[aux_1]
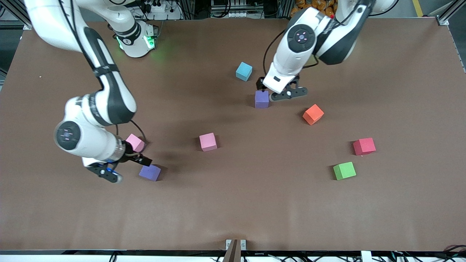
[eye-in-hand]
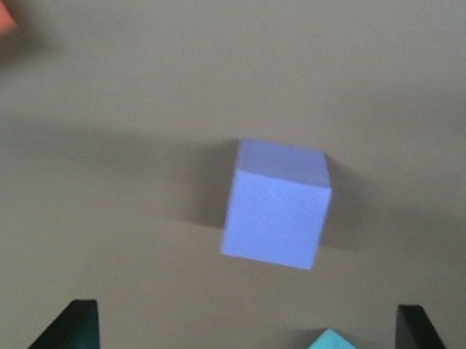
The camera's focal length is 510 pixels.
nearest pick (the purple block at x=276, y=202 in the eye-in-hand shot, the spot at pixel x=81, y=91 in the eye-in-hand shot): purple block at x=276, y=202 in the eye-in-hand shot
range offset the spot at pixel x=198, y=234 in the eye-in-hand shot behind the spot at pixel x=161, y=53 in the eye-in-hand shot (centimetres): 5.2
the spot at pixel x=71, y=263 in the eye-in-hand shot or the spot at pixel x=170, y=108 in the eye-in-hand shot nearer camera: spot at pixel x=170, y=108 in the eye-in-hand shot
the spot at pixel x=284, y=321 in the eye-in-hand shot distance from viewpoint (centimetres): 42.0
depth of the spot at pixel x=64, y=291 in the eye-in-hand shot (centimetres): 42.4
